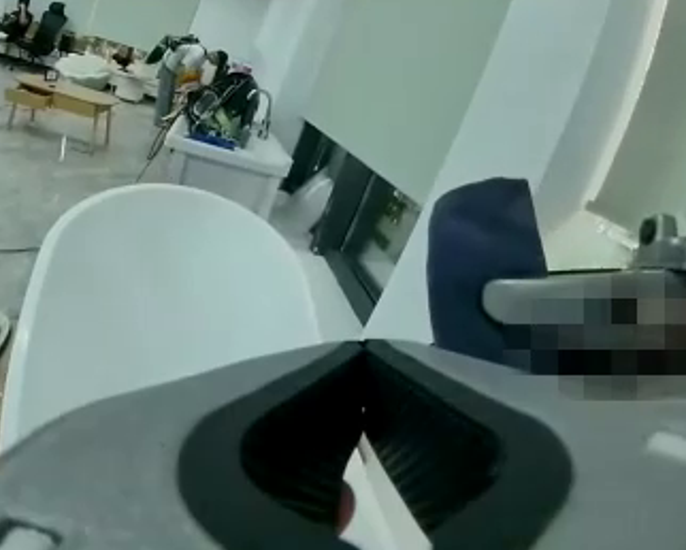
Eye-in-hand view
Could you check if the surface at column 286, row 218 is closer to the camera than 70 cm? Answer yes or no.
no
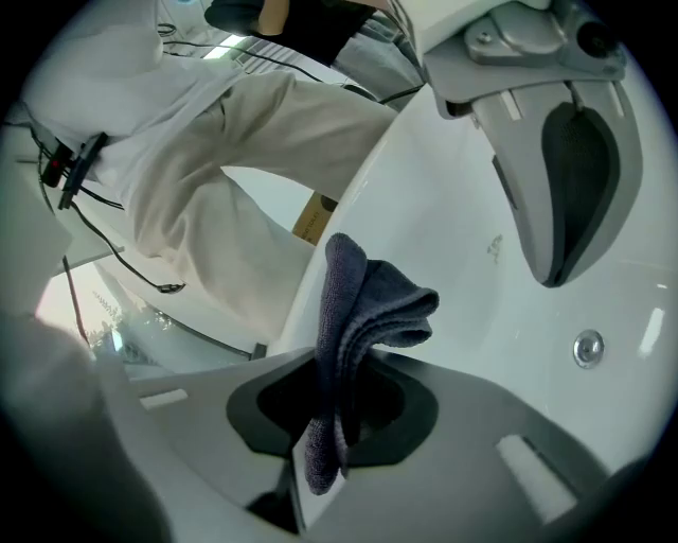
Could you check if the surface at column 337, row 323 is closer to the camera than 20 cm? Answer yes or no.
yes
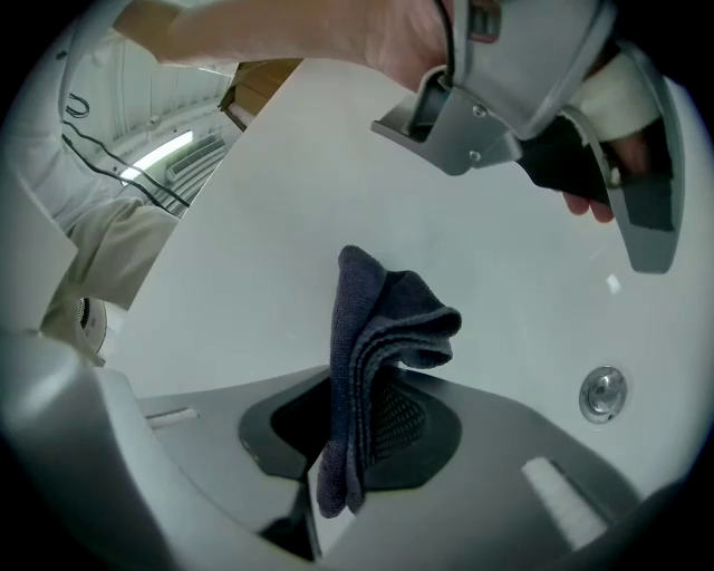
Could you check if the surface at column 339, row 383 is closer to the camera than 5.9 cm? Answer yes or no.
no
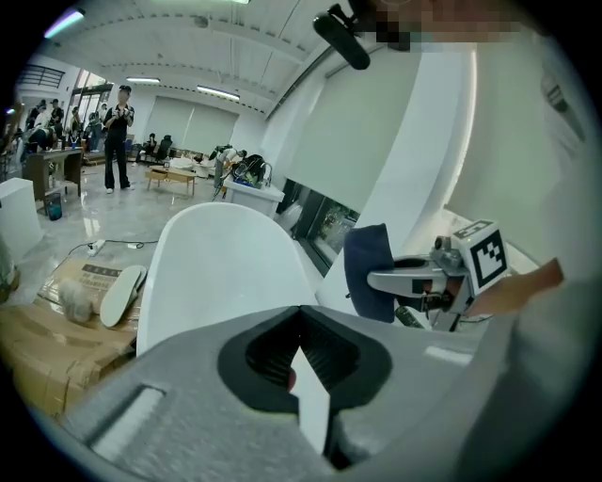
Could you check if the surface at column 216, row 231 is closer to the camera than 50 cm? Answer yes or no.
no
